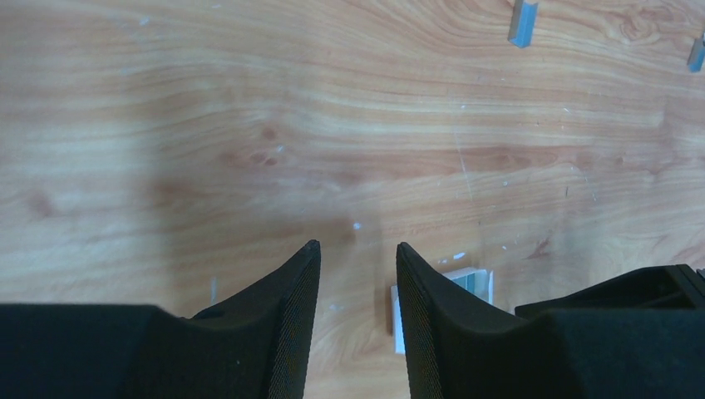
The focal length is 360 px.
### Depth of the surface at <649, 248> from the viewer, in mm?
Roughly 320 millimeters.

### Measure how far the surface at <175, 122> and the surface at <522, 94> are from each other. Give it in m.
Looks like 0.191 meters.

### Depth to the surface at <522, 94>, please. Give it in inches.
The depth is 8.6 inches.

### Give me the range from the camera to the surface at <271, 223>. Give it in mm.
It's 151 millimeters away.

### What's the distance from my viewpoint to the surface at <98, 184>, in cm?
Looks like 12.1 centimeters.

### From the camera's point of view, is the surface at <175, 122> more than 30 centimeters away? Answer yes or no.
no

